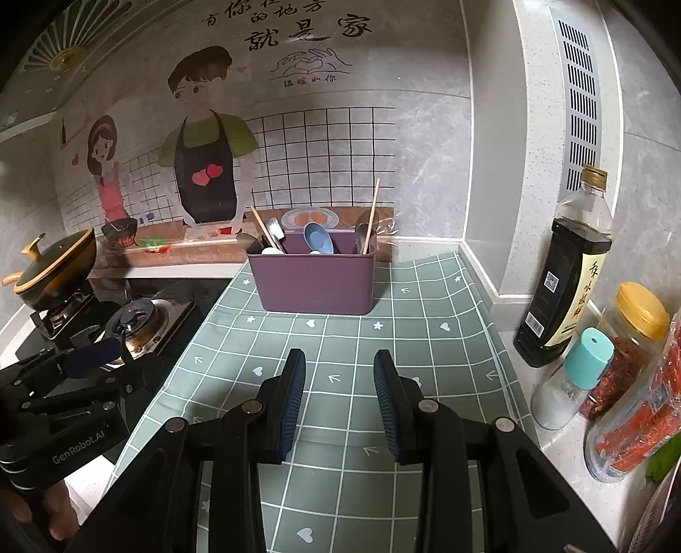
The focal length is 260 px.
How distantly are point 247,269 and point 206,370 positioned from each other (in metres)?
0.250

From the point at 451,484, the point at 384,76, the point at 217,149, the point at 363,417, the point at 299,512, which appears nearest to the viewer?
the point at 451,484

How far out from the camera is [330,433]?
0.797ft

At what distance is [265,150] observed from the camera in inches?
17.39

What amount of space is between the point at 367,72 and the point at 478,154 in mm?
243

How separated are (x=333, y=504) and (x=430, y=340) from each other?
0.246 metres

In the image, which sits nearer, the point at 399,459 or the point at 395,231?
the point at 399,459

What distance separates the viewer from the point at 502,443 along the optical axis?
0.053 m

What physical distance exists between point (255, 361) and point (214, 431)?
281 millimetres

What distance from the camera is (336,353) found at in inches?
13.44

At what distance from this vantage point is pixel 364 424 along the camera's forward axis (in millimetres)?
250

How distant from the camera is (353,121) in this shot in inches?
15.61

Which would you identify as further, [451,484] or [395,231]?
[395,231]

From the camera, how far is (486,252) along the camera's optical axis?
378 mm

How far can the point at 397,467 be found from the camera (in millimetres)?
204

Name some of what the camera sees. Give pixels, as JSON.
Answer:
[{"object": "salt shaker", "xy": [570, 379]}, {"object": "soy sauce bottle", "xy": [566, 277]}]

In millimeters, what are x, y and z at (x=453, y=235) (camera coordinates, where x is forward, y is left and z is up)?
(492, -231, 109)

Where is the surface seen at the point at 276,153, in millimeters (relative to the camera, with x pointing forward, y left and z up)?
(445, 121, 259)
